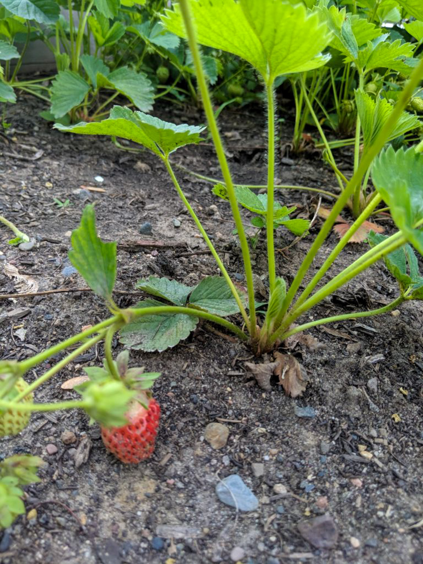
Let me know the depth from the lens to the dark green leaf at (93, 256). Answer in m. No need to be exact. 0.37 meters
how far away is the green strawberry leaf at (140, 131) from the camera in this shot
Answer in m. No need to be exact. 0.42 meters
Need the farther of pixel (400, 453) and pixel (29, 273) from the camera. pixel (29, 273)
